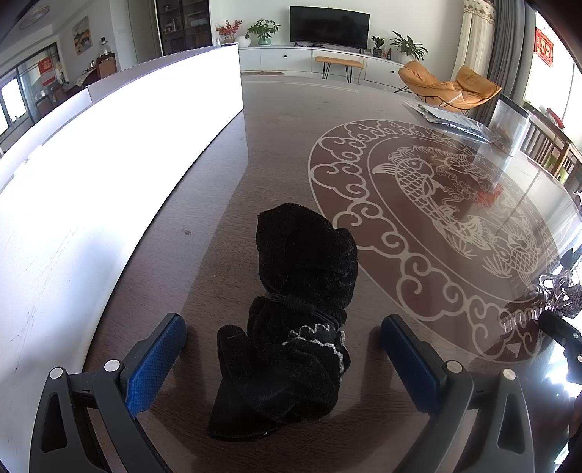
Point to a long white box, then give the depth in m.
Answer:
(109,168), 0.104 m

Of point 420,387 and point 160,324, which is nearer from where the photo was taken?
point 420,387

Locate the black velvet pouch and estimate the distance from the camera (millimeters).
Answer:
[291,320], 82 millimeters

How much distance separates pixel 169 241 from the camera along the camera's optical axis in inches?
5.56

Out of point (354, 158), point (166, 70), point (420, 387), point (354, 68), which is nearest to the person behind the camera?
point (420, 387)

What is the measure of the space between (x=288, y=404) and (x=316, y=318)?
34 millimetres

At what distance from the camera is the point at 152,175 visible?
0.490ft

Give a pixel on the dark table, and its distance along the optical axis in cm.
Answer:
[272,146], 21.6 cm

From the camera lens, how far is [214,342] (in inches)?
4.04

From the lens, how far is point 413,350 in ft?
0.246

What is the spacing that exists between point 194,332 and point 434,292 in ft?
0.462

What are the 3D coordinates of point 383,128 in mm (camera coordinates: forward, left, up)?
(262, -120, 140)

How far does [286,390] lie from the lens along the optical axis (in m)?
0.065

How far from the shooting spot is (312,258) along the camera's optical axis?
0.090 meters

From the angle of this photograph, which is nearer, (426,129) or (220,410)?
(220,410)

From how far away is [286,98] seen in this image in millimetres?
316

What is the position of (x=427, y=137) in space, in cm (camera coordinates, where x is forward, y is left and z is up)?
(26.6, -19.2, 14.1)

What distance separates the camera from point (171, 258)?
0.133 meters

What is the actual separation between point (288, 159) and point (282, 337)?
16.1 centimetres

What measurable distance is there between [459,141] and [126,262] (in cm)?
44.5
